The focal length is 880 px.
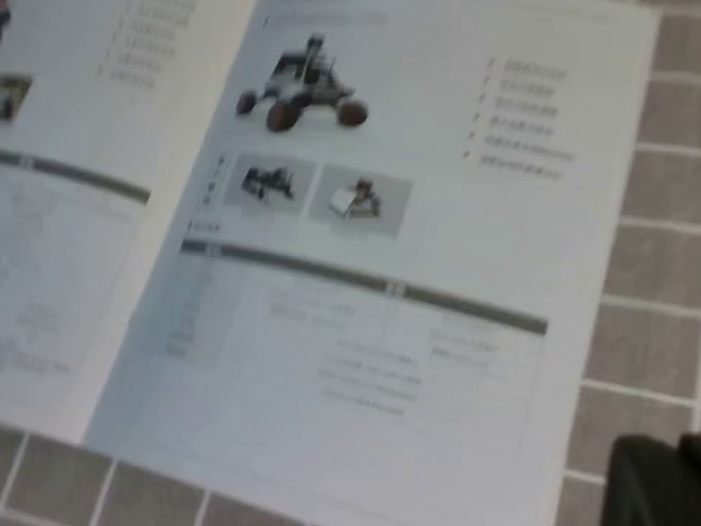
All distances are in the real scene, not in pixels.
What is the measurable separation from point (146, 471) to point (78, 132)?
18.7 centimetres

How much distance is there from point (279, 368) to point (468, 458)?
93 millimetres

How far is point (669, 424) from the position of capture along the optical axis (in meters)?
0.375

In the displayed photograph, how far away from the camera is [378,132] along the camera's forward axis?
0.446 m

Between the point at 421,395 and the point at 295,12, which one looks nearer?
the point at 421,395

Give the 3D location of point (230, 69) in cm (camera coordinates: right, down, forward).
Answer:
(-6.4, -10.4, 47.2)

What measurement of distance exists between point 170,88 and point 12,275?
0.420 feet

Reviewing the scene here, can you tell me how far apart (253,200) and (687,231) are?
20.3cm

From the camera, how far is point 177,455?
40.2cm

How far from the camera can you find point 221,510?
1.289ft

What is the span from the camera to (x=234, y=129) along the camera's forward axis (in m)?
0.457

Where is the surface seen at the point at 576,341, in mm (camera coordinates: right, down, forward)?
(99, 34, 394)

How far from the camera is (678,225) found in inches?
15.99

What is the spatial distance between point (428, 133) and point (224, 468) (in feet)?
0.620

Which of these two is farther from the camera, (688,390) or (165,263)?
(165,263)

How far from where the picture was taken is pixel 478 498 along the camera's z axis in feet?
1.232

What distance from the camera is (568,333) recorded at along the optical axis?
0.395 m

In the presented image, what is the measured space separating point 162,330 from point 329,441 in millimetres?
99

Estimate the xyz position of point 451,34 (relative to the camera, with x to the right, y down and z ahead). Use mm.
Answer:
(52, -119, 463)

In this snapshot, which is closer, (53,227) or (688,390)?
(688,390)

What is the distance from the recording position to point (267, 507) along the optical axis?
38.8cm
